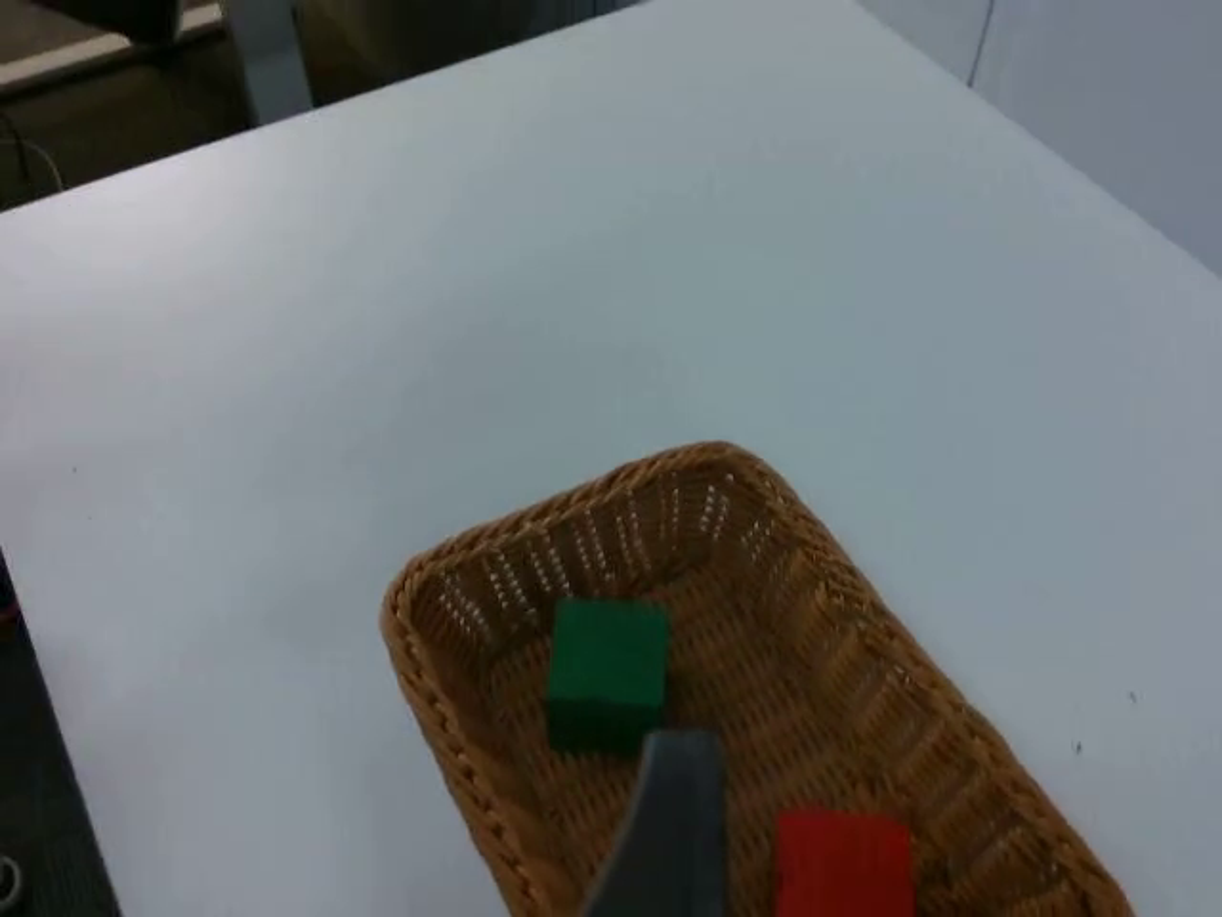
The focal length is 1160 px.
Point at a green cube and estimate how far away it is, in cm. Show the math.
Location: (608, 644)
Opposite edges: (601, 750), (611, 602)
Size in pixels = sqrt((611 - 601)^2 + (750 - 602)^2) = 148 px
Physical size ≈ 6.6 cm
Distance = focal length * physical size / size in pixels = 1160 * 6.6 / 148 = 51.7 cm
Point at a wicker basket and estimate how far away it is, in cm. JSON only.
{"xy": [833, 715], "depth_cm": 52.1}
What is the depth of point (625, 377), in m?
0.67
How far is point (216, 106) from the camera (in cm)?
210.8
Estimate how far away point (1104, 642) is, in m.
0.56
